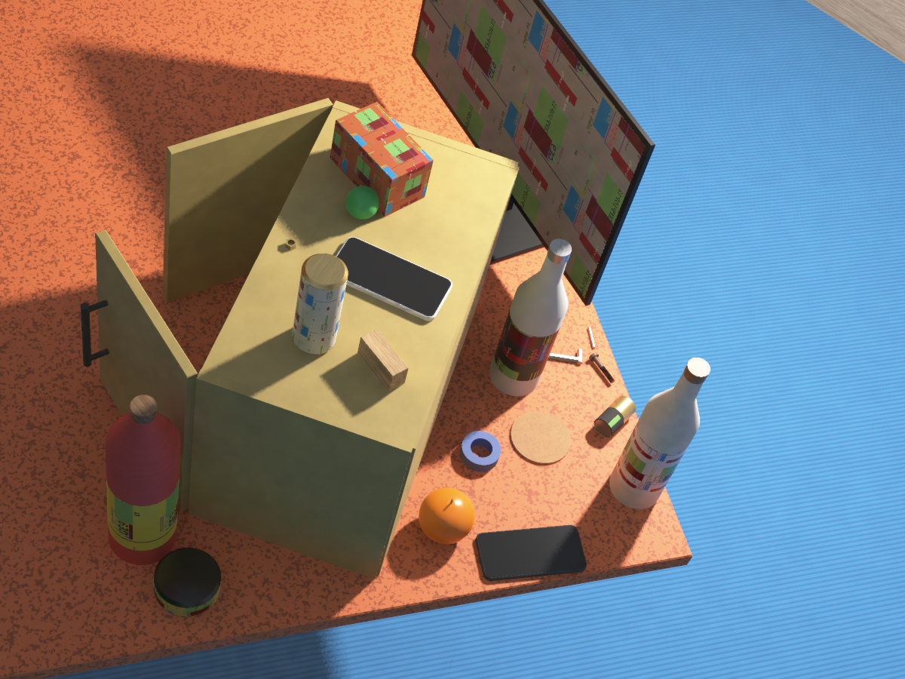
1. The bottle at pixel [532, 325] — depth?
202 cm
2. For this image, determine the depth of the block at pixel [382, 360].
172 cm
3. camera to the bolt at pixel [601, 367] distance pls
221 cm
